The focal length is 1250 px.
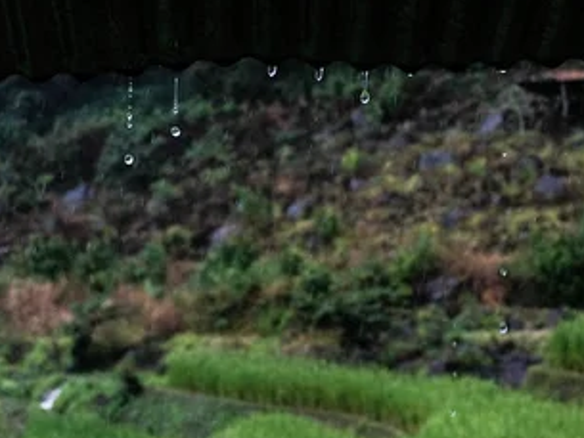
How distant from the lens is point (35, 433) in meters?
10.3

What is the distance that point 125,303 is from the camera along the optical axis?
15.1 metres

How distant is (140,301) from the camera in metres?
15.2

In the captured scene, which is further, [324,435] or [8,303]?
[8,303]

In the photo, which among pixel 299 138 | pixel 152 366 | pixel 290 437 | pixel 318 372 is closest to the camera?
pixel 290 437

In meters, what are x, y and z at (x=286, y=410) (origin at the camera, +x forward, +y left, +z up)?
(10.41, 0.05, -1.58)

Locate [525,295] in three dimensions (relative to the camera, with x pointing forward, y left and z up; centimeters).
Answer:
(1372, -251, -82)

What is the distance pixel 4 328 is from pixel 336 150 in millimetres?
5130

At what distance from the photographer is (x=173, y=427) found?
10.7 meters

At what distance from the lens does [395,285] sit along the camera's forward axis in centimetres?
1433

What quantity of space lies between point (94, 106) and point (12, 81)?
5.10ft

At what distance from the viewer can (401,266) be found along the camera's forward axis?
1451 centimetres

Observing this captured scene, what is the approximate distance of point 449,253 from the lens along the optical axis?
47.7 ft

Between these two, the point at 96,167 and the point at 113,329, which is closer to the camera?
the point at 113,329

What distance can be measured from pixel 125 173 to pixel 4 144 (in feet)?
7.42

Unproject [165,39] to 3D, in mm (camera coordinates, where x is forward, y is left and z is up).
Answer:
(2267, 231, 329)

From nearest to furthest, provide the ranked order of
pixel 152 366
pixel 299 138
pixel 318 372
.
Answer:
pixel 318 372
pixel 152 366
pixel 299 138

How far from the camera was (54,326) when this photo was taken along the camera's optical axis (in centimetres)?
1486

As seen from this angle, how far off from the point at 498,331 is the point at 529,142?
3742 millimetres

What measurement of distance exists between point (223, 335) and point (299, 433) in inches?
243

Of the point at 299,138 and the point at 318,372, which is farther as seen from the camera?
the point at 299,138

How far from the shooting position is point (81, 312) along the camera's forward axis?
14568 mm

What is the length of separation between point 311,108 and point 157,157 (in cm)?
235
